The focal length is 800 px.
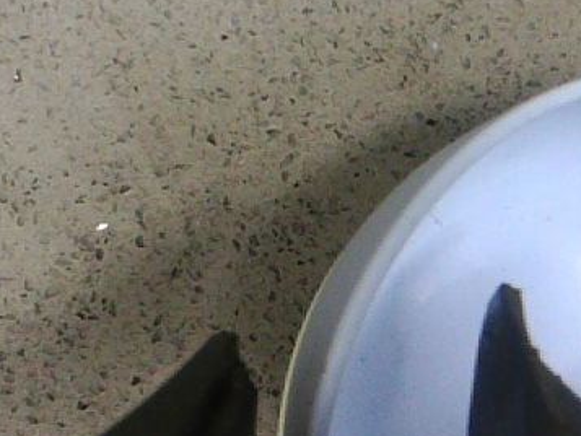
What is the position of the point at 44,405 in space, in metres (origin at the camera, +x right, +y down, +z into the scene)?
(-0.060, 0.046, 0.205)

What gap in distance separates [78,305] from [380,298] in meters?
0.083

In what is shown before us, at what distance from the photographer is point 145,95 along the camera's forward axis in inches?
8.67

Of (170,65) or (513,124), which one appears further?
(170,65)

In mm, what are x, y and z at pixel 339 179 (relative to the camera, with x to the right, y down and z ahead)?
(13, -10, 216)

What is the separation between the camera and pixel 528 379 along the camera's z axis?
0.103 meters

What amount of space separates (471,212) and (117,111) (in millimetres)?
102

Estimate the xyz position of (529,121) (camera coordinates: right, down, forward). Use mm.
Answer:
(45, -18, 146)

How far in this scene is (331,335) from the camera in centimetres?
13.6

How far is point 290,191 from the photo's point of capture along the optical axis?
8.48 inches

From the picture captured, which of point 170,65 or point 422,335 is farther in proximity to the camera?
point 170,65

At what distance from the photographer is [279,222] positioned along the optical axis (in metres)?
0.214

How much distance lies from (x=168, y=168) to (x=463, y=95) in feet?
0.273

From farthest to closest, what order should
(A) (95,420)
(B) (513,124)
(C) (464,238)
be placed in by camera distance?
1. (A) (95,420)
2. (C) (464,238)
3. (B) (513,124)

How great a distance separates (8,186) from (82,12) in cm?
5.1

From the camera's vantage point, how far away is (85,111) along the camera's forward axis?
21.9 cm

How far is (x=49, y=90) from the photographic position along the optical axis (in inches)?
8.67

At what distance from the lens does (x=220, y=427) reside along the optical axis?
0.333ft

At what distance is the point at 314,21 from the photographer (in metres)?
0.225

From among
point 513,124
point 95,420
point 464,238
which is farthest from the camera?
point 95,420

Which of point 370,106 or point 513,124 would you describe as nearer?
point 513,124

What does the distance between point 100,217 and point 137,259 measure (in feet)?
0.048

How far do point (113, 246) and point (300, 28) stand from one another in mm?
78
